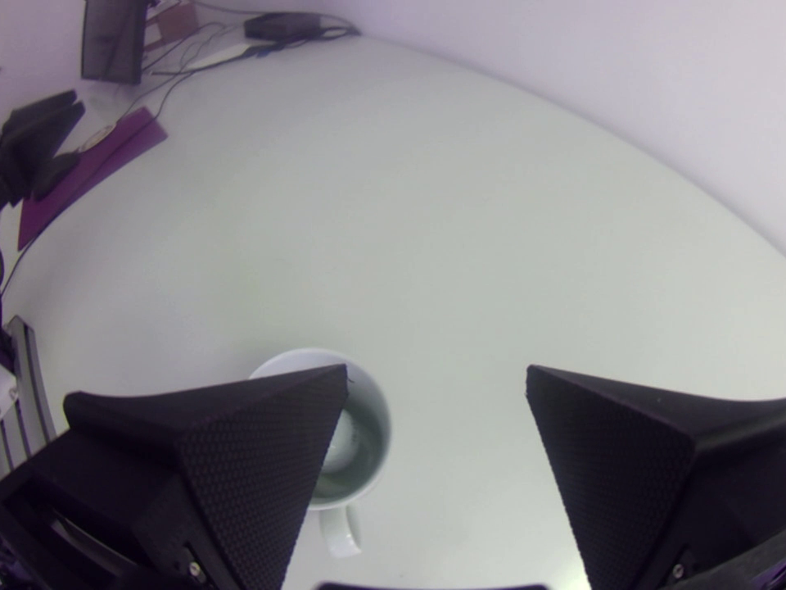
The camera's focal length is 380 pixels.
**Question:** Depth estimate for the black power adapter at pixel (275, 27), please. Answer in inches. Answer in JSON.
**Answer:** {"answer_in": 29.4}

